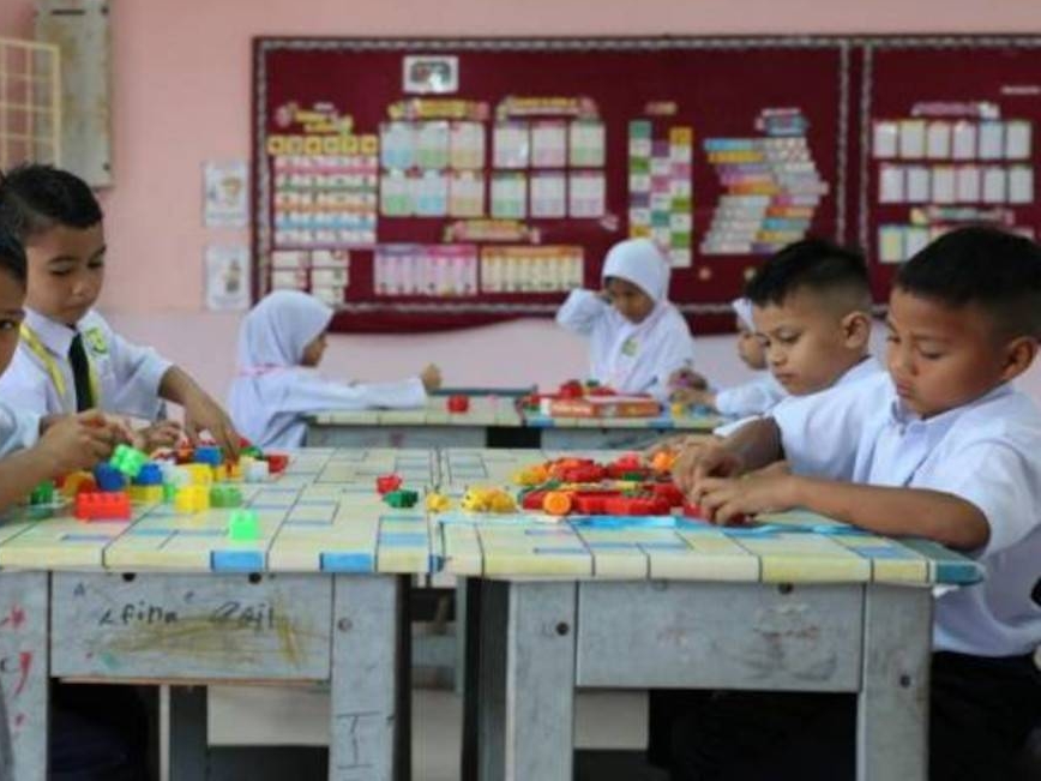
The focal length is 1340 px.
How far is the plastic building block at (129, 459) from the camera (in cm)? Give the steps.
Edge pixels: (113, 449), (141, 468)
Real size ~ 5.1 cm
Size in pixels = sqrt((141 - 113)**2 + (468 - 449)**2) = 34 px
Distance from the camera = focal length * real size / size in pixels = 1340 * 5.1 / 34 = 201.0 cm
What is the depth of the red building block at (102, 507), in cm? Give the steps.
Edge pixels: (72, 506), (131, 506)
Real size ~ 7.8 cm
Size in pixels = 131 - 72 = 59 px
Distance from the camera = focal length * real size / size in pixels = 1340 * 7.8 / 59 = 177.2 cm
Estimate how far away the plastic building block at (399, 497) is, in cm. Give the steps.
Edge pixels: (382, 499), (419, 499)
Real size ~ 5.3 cm
Size in pixels = 419 - 382 = 37 px
Distance from the camera = focal length * real size / size in pixels = 1340 * 5.3 / 37 = 191.9 cm
